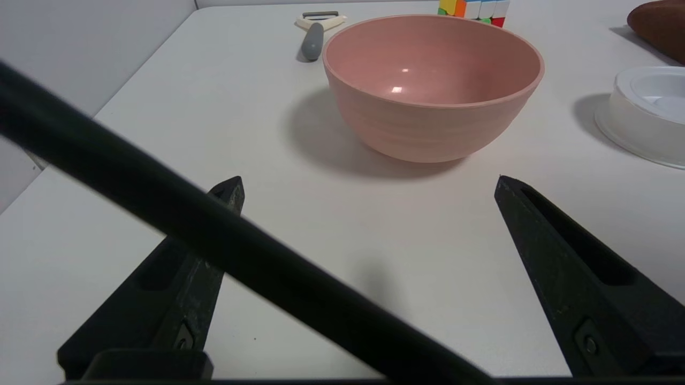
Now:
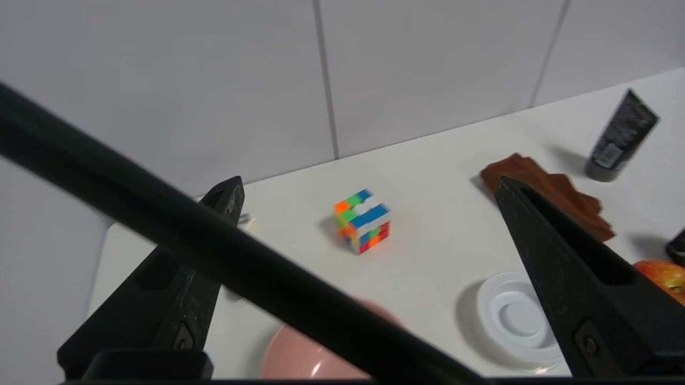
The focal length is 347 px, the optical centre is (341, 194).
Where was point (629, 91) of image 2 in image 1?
out of view
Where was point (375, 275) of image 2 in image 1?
hidden
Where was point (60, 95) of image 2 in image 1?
out of view
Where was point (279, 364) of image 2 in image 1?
[351, 65]
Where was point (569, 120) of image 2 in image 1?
out of view
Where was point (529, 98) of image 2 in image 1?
out of view
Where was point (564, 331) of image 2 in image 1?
on the gripper
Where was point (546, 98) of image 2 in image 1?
out of view
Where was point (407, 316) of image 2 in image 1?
hidden
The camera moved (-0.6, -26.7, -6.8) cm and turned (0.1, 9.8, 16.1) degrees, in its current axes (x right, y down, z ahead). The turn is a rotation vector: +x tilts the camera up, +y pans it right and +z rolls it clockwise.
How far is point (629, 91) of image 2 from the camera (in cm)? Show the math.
Match in image 1: out of view, so can't triangulate
Estimated depth ~ 48.3 cm
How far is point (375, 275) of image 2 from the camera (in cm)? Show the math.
Match in image 1: hidden, so can't triangulate
Estimated depth ~ 45.8 cm
